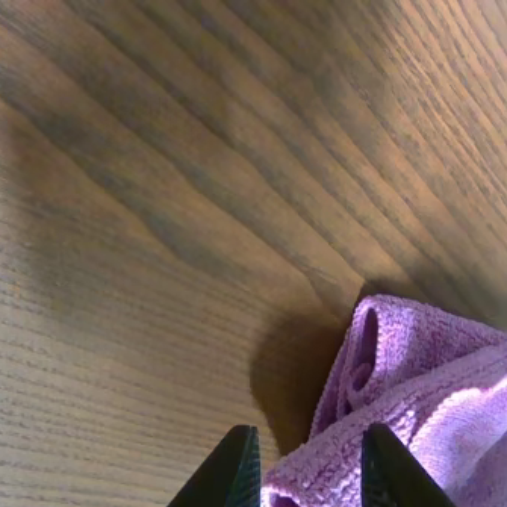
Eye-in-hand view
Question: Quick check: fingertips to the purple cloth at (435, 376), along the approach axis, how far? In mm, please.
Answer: 73 millimetres

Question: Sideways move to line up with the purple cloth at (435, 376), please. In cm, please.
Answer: Right by 4.9 centimetres

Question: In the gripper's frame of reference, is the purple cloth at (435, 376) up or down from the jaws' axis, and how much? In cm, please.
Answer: Down by 4.0 centimetres

